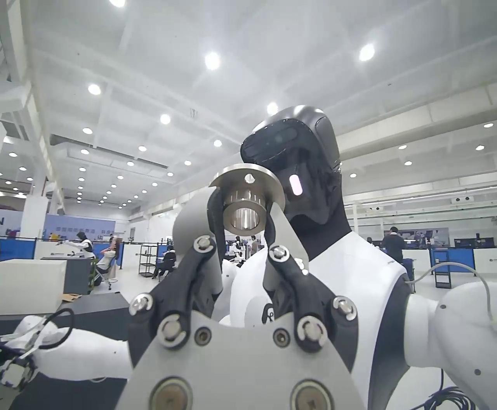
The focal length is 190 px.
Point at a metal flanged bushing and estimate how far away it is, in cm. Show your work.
Location: (249, 187)
Edge pixels: (238, 164), (261, 230)
Size in pixels = √((261 − 238)² + (230 − 164)²) = 70 px
Actual size ≈ 5.2 cm
Distance from the camera = focal length × actual size / size in pixels = 190 × 5.2 / 70 = 14.1 cm
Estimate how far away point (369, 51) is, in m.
2.921
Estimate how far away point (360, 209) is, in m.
7.007
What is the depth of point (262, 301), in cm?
29.3
